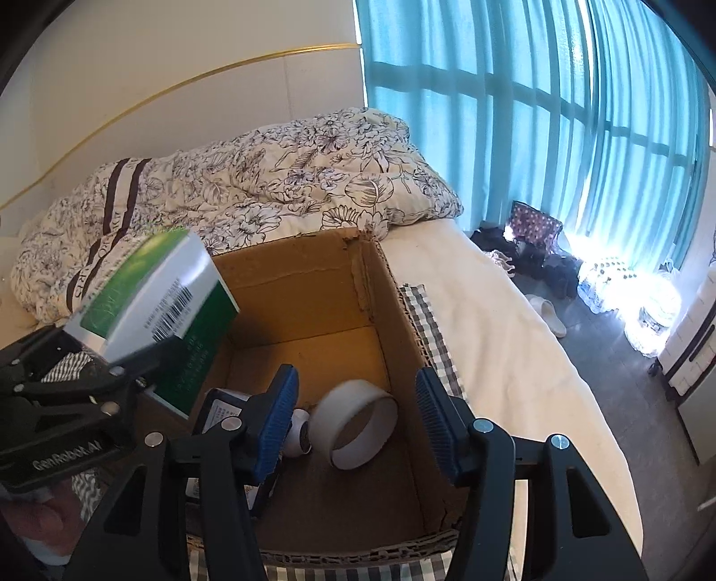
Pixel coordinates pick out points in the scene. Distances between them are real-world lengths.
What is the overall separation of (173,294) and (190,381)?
0.174ft

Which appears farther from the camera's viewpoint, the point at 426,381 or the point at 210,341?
the point at 210,341

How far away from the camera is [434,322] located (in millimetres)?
361

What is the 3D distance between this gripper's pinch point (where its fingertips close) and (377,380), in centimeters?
18.6

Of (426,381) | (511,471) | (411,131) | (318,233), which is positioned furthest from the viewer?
(411,131)

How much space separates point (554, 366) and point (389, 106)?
1.278m

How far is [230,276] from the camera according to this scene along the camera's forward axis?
0.288m

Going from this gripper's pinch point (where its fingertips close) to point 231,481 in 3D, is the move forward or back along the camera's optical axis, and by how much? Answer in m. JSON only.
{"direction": "back", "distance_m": 0.080}

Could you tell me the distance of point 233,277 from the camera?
0.289m

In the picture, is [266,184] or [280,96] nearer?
[266,184]

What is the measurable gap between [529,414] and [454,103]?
4.554 feet

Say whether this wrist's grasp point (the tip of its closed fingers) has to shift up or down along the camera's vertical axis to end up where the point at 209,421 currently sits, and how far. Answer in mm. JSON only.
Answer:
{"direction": "down", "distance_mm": 33}

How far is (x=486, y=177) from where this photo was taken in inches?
54.79

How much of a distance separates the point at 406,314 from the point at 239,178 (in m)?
0.695

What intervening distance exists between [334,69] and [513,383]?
4.142ft

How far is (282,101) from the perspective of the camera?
928 millimetres

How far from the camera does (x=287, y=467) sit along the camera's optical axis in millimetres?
236

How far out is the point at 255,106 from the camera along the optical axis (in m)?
0.915

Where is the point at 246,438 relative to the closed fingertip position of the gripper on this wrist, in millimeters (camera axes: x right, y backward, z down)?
(-32, 62, 3)

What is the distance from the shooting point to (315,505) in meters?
0.204

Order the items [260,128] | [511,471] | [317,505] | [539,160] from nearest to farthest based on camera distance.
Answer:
[511,471], [317,505], [260,128], [539,160]

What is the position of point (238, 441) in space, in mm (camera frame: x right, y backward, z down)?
(-33, -65, 40)

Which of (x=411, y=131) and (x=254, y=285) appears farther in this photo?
(x=411, y=131)

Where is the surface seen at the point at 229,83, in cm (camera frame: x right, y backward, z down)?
(-55.2, -81.5, -93.3)

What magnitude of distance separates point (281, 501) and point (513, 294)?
0.419 m

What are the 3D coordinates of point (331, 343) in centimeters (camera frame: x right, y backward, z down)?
(-3.4, -35.3, 5.6)

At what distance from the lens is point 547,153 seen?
4.136 ft
